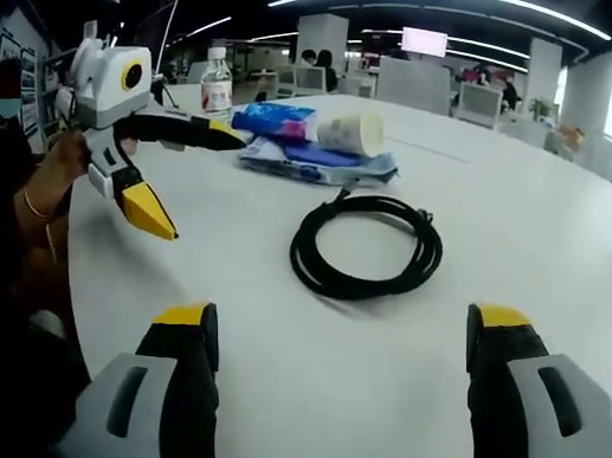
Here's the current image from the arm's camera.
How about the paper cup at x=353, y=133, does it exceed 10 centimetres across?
no
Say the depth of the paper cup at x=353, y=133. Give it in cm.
about 33.6 centimetres
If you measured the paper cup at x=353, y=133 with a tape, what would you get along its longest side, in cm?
about 9.8 centimetres
